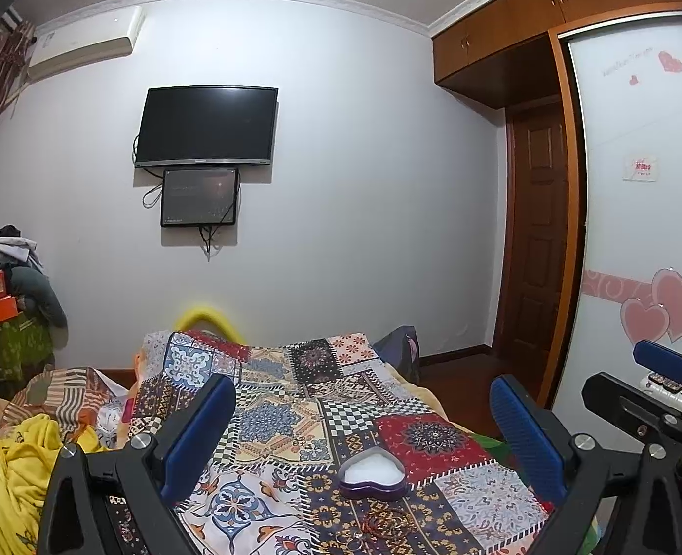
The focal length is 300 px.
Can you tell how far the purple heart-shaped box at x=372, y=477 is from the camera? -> Approx. 37 cm
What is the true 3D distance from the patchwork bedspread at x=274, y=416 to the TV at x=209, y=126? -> Approx. 138 cm
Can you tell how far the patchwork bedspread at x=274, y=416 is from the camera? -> Approx. 54 cm
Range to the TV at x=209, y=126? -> Approx. 129 cm
